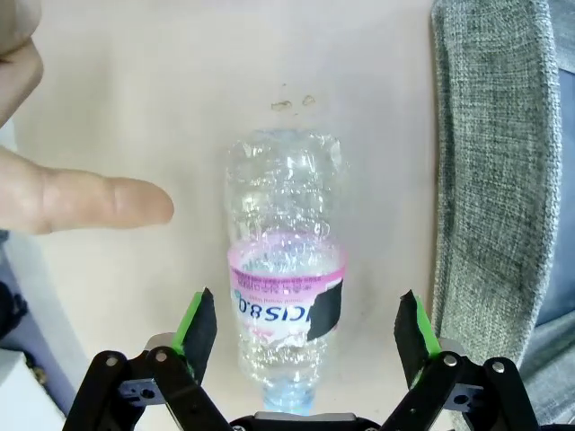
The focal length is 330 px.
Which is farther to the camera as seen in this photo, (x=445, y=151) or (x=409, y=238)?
(x=409, y=238)

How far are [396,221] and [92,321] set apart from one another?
21.5 centimetres

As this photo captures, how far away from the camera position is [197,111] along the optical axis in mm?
157

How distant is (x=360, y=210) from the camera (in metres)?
0.18

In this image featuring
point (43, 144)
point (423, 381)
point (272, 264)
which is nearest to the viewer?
point (423, 381)

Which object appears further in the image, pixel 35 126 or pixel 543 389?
pixel 543 389

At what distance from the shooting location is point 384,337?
0.691 ft

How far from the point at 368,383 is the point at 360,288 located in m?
0.09

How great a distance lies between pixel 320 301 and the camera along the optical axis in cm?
13.9

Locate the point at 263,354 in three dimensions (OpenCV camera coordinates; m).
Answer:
(-0.013, 0.064, 0.146)

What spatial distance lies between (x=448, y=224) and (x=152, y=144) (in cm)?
17.0

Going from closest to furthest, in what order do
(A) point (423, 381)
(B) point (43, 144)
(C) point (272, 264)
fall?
(A) point (423, 381), (C) point (272, 264), (B) point (43, 144)

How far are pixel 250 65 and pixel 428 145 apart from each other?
0.10m

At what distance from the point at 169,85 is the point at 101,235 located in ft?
0.32

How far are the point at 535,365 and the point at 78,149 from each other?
1.197 feet

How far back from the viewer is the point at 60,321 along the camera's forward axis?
1.22m

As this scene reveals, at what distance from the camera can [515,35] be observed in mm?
90

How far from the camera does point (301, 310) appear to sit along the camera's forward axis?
137mm

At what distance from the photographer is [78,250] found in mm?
177

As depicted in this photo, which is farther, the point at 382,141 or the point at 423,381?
the point at 382,141

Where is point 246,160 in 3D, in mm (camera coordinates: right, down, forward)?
(-18, -24, 130)

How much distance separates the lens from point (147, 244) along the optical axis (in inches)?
7.03

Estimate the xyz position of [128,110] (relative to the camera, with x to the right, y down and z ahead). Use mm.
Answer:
(-87, -58, 153)
